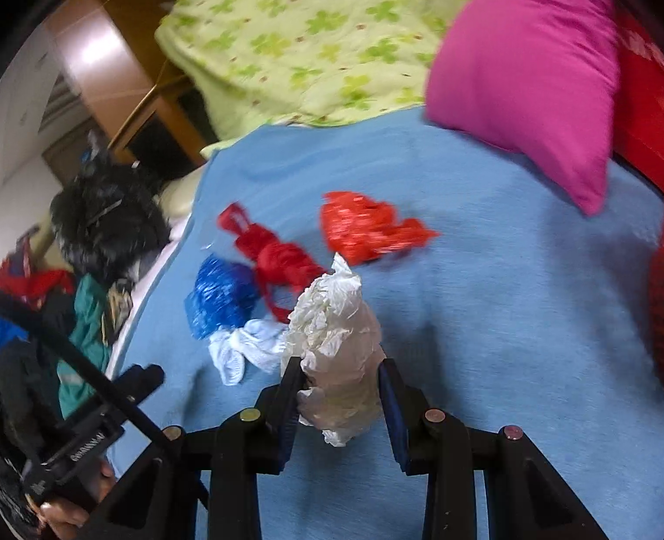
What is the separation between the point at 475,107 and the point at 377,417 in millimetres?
332

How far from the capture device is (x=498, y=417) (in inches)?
4.37

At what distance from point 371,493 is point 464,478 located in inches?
3.99

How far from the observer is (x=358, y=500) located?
111 mm

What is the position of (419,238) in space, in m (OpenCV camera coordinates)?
(0.056, -0.020, 0.164)

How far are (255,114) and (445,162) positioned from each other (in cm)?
82.3

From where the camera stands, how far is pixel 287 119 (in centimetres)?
60.6

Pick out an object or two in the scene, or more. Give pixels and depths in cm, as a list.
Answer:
- crumpled white paper wad (335, 334): 11.2 cm
- blue blanket (487, 334): 14.6 cm

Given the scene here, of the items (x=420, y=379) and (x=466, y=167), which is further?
(x=466, y=167)

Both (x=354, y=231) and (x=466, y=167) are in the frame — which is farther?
(x=466, y=167)

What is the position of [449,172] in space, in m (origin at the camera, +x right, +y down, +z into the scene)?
(0.130, -0.111, 0.267)

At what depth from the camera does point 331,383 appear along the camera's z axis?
108 millimetres

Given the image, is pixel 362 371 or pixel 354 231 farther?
pixel 354 231

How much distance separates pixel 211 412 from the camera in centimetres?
20.2

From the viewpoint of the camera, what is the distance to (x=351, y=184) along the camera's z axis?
1.133ft

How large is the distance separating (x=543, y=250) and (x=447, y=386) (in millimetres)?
135

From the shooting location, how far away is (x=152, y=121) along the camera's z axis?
0.733 metres

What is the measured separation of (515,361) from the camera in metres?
0.127
